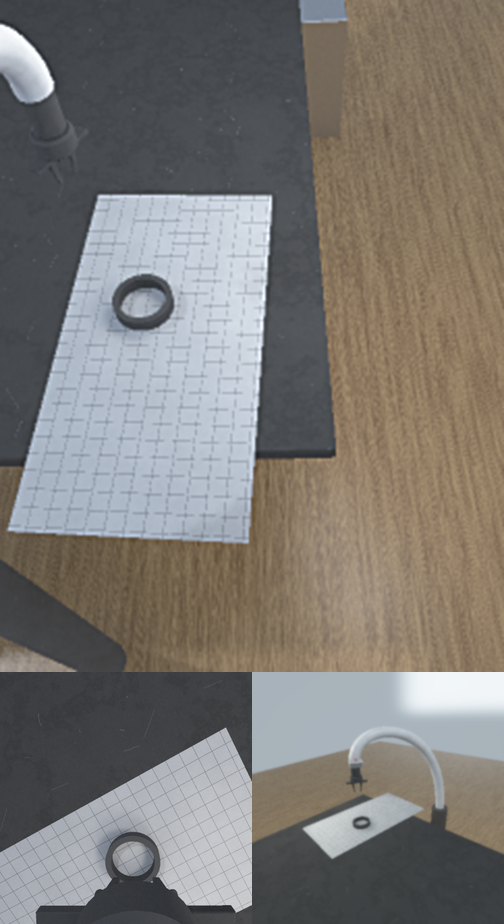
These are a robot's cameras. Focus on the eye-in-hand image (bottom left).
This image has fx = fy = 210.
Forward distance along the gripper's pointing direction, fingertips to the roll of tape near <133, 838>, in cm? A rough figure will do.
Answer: Approximately 21 centimeters.
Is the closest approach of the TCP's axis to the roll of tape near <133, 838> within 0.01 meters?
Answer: no
